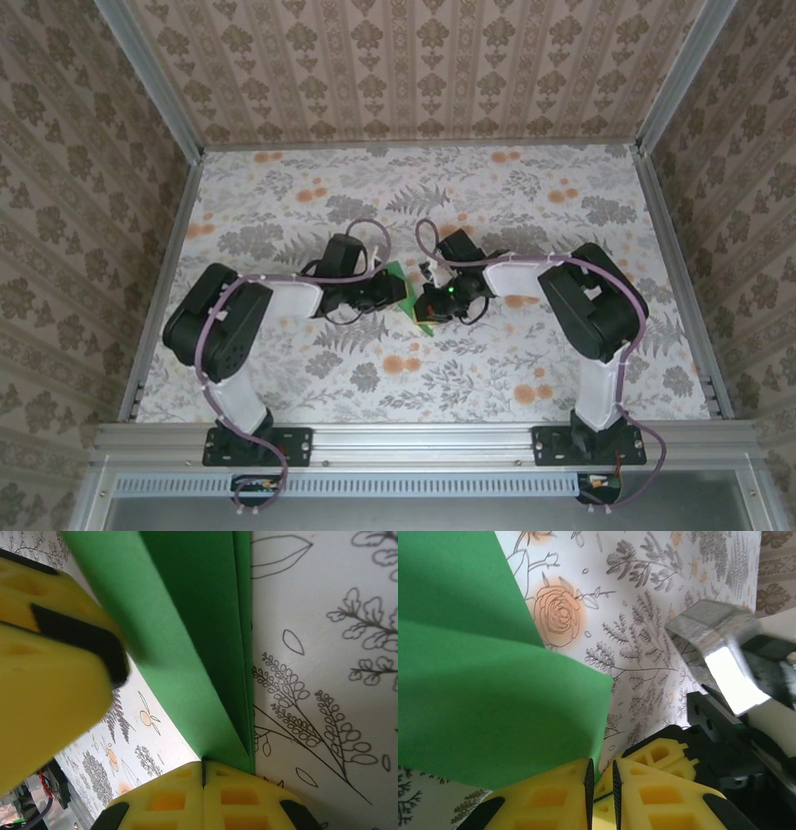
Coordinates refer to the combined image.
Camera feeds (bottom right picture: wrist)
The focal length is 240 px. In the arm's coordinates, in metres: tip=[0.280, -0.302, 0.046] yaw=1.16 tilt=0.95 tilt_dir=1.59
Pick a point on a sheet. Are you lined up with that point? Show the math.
Sheet: at (491, 699)
Going straight down, the gripper lands at: (558, 753)
Offset right in the picture ≈ -0.029 m
Offset up in the picture ≈ 0.029 m
Picture right, in the arm's axes = (cos(yaw), sin(yaw)) = (cos(1.16), sin(1.16)) = (0.399, 0.917)
Picture up, in the arm's axes = (-sin(yaw), cos(yaw)) = (-0.917, 0.399)
Move = offset right × picture right + offset up × picture up = -0.029 × (0.399, 0.917) + 0.029 × (-0.917, 0.399) = (-0.038, -0.015) m
Target = tip + move = (0.280, -0.302) + (-0.038, -0.015) = (0.242, -0.317) m
Length of the move = √((-0.038)² + (-0.015)²) = 0.041 m
Lined up (within 0.02 m)? 0.041 ≥ 0.02, so no
